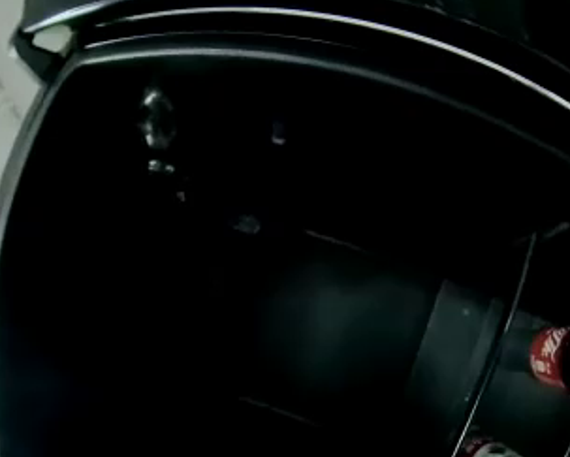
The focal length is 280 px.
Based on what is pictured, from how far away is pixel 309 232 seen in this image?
441 mm

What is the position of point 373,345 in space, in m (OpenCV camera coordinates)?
(0.127, 0.166, 0.376)

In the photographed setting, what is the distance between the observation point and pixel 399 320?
1.229ft

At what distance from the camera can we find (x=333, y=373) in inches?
14.99

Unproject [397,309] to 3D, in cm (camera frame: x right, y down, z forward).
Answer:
(16.3, 11.2, 38.0)

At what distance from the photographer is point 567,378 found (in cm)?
13.5

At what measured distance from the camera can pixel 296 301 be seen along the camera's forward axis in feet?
1.39

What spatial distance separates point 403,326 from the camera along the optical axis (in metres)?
0.37

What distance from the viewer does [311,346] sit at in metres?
0.40

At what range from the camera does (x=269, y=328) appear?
42.4 centimetres

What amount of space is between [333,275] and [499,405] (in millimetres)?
323

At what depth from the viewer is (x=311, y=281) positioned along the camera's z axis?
426 mm

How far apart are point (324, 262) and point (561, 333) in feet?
1.05

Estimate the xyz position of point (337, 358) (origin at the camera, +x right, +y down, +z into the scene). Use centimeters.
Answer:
(7.4, 18.9, 38.6)

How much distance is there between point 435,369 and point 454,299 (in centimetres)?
10.6
